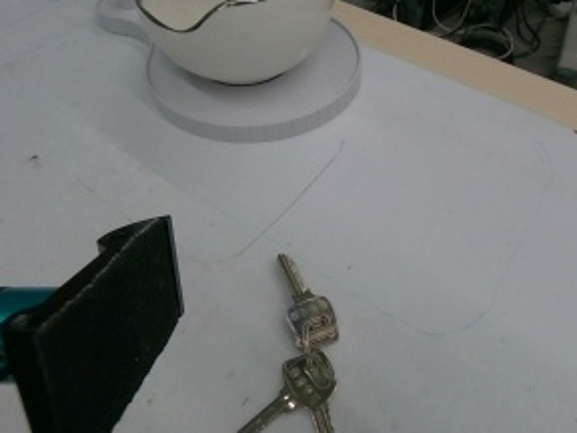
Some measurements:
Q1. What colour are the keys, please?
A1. Silver

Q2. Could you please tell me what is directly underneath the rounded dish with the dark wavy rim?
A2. A round, light grey disc

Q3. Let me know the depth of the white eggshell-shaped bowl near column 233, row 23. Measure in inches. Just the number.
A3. 10.1

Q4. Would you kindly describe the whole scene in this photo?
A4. A bunch of metal keys lies on a pale tabletop with a few faint lines drawn on it. Further back, a white bowl with a dark wavy rim sits on a round grey base, and some cables are visible beyond the edge of the table. A black gripper-like part comes in from the left.

